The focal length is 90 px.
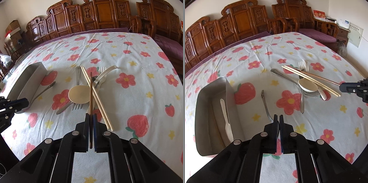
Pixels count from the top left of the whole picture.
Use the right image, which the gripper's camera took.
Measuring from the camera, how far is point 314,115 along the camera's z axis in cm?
18.3

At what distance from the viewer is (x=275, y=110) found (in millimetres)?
202

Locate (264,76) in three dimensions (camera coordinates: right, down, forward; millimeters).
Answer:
(-40, -48, 277)

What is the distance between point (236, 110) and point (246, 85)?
0.297 ft

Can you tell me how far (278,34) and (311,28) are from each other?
1049mm

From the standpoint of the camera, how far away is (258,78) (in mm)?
273

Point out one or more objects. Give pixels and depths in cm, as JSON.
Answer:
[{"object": "metal spoon", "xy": [285, 77], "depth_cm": 26.3}, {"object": "white plastic utensil", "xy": [225, 117], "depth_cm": 19.6}, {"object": "steel tray", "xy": [226, 90], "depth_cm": 18.7}]

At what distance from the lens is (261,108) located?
20.7 centimetres

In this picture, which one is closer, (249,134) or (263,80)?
(249,134)

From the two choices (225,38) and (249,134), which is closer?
(249,134)

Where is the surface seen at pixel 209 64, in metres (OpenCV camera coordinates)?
(-0.455, -0.193, 0.434)

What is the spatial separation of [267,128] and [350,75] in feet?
1.214

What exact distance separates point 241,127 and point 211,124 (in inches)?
4.27

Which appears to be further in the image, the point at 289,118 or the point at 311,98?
the point at 311,98

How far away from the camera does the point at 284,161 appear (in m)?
0.129

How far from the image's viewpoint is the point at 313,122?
0.566 feet

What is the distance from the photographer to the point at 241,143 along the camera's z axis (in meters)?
0.064

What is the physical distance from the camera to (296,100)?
21.2cm
